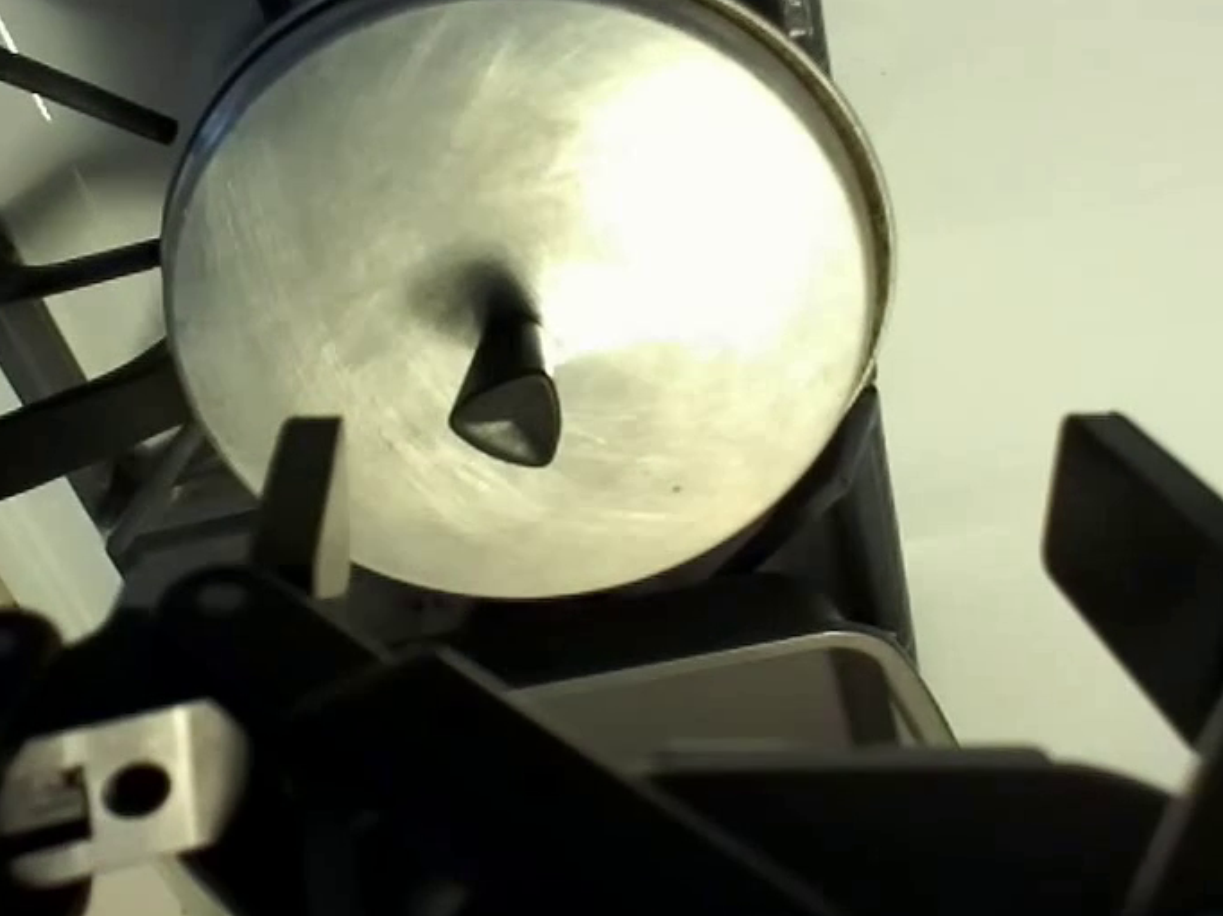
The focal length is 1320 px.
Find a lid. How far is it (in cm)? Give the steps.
Pixel: (379, 169)
Endpoints: (246, 69), (807, 465)
Apparent size = √((807 − 246)² + (465 − 69)²) = 687 px
True size ≈ 15.3 cm
Distance from the camera = focal length × true size / apparent size = 1320 × 15.3 / 687 = 29.4 cm
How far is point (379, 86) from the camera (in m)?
0.261
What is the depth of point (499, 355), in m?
0.266
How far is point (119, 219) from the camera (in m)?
0.412
